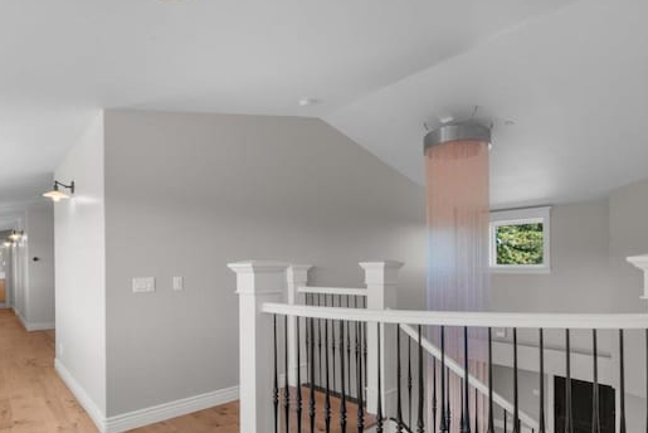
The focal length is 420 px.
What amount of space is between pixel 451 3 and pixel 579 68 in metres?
1.51

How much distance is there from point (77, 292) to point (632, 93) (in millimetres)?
5041

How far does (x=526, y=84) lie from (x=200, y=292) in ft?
10.3

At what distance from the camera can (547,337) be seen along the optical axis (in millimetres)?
6581

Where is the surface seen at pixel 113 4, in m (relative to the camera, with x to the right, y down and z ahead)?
(-0.95, -0.95, 1.96)

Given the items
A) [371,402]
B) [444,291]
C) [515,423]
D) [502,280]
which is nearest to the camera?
[515,423]

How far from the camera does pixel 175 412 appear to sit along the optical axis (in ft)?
10.9

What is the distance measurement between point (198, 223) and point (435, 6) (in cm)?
243

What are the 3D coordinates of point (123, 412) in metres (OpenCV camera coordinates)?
(-1.49, 1.46, 3.11)

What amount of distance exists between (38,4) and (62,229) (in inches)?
133

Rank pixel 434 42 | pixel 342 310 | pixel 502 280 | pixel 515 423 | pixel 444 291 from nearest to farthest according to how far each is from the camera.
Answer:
pixel 515 423
pixel 342 310
pixel 434 42
pixel 444 291
pixel 502 280

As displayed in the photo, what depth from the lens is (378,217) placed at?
17.1 feet

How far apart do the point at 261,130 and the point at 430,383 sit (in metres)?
3.01

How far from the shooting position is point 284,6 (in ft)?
7.06

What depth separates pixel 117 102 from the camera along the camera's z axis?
313 centimetres

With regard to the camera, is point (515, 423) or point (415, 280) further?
point (415, 280)

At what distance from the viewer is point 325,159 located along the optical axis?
182 inches

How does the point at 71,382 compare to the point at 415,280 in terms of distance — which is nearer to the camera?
the point at 71,382

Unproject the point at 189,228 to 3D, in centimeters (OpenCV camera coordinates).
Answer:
(-113, 10, 357)

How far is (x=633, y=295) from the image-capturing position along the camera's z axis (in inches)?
215

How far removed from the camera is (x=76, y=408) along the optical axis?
3.59 meters

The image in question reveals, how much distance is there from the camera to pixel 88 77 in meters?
2.67

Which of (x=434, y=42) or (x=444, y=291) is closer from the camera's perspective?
(x=434, y=42)
